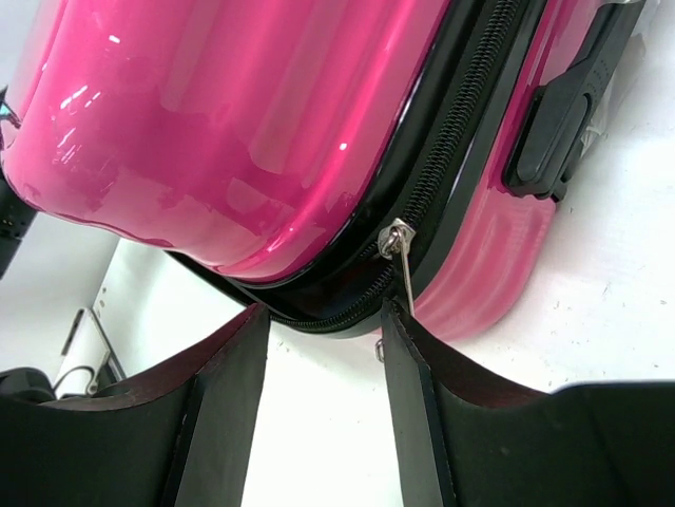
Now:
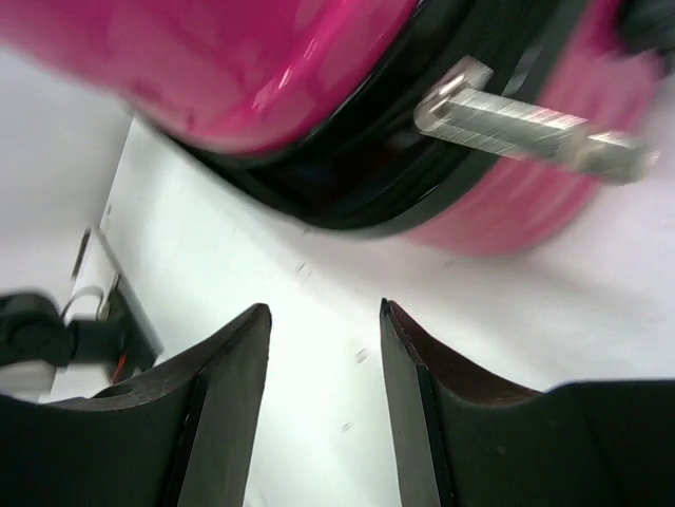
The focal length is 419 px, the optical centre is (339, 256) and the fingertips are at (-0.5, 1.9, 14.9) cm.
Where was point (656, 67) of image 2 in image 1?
[547, 199]
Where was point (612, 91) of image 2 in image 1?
[517, 219]
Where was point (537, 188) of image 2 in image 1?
[480, 280]
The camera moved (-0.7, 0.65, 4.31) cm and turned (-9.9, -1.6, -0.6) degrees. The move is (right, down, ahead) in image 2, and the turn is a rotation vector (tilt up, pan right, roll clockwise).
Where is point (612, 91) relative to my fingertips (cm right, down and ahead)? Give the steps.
Match in image 1: (517, 219)
Lens distortion: small
Without the rotation = (517, 219) rotated by (9.9, 1.6, 0.6) degrees = (538, 145)
Parallax in x = 538 - 612 = -74 px
Pixels from centre = 538 - 339 = 199 px
Depth = (focal length × move right - pixels from centre × move ahead) / parallax = (419 × (-0.7) - 199 × 4.31) / (-74) = (-293.3 - 857.69) / (-74) = -1150.99 / (-74) = 15.6 cm
Right of the camera ≈ 10.4 cm
Down from the camera ≈ -6.2 cm
From the fingertips = (right, down, depth) - fingertips = (10.4, -6.2, 15.6) - (-0.5, 1.9, 14.9) = (10.9, -8.1, 0.7) cm
Is that point where the fingertips would close? no
